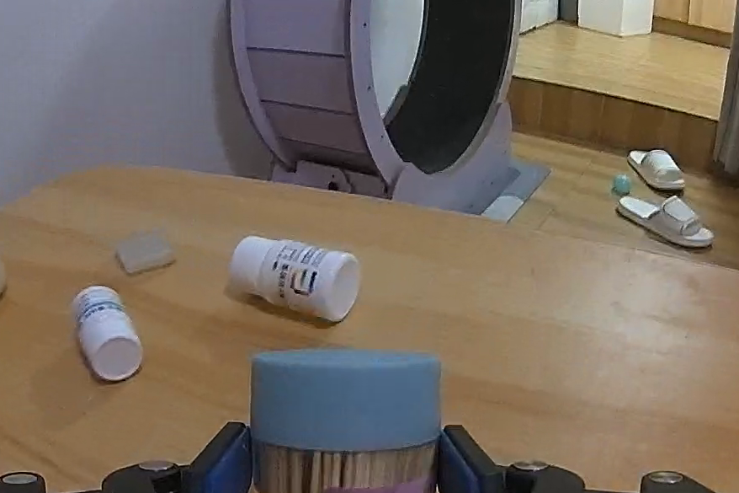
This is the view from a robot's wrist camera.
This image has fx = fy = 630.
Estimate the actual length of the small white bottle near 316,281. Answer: 0.066 meters
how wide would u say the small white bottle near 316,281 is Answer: 0.031 meters
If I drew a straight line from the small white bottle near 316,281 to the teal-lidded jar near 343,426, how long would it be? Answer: 0.165 meters
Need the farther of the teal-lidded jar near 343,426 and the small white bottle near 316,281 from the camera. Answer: the small white bottle
